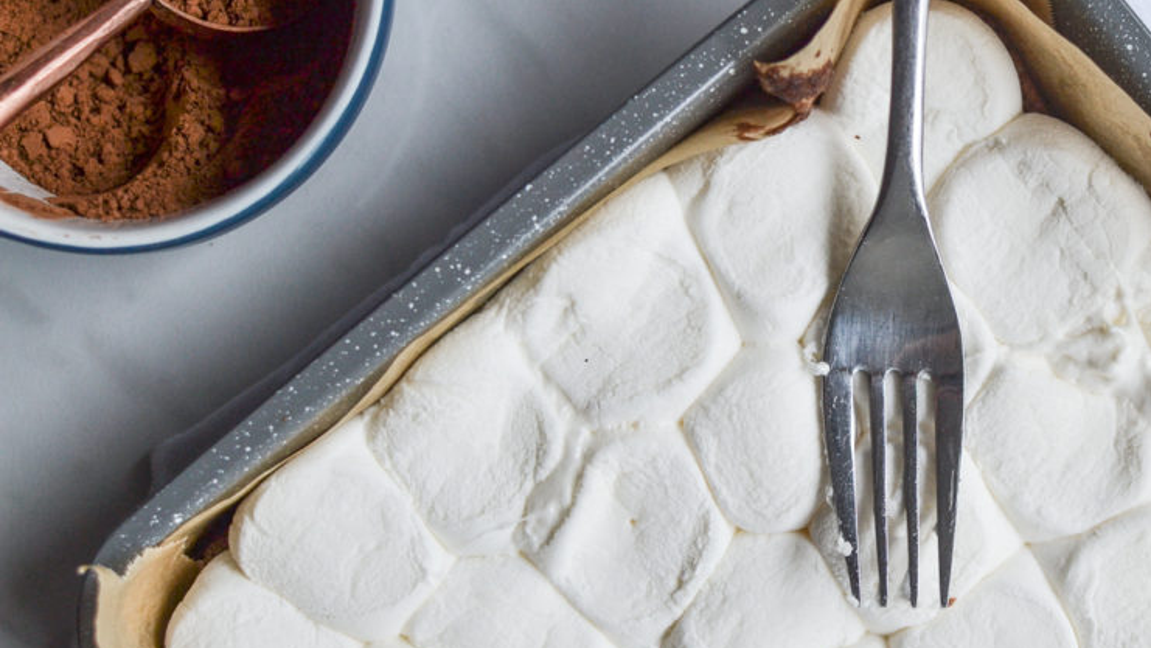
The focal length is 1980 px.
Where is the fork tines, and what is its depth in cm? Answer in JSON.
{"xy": [879, 473], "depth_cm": 36.0}
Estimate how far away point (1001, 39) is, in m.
0.381
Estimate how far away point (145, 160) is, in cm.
38.8
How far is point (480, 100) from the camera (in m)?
0.414
